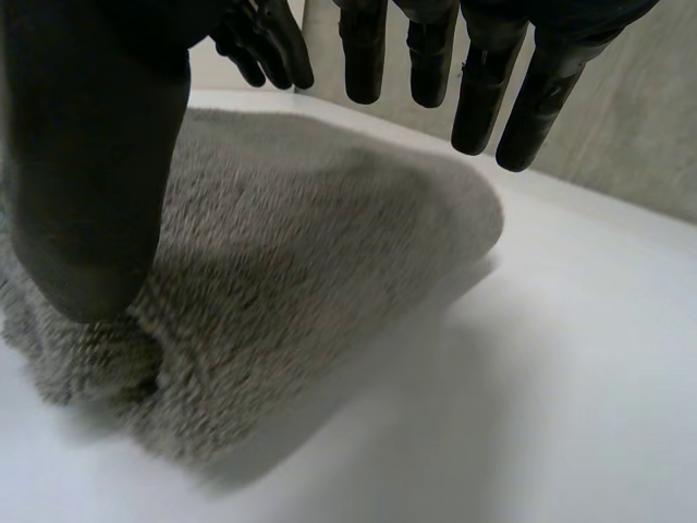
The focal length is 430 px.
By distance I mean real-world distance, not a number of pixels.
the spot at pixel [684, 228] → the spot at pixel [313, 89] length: 67 cm
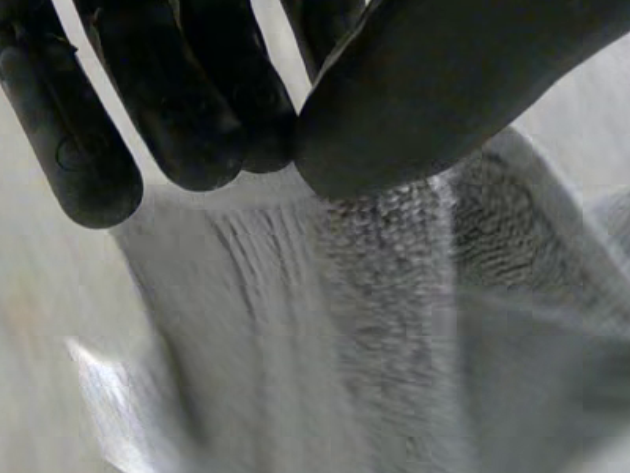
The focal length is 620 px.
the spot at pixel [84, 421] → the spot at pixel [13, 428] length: 6 cm
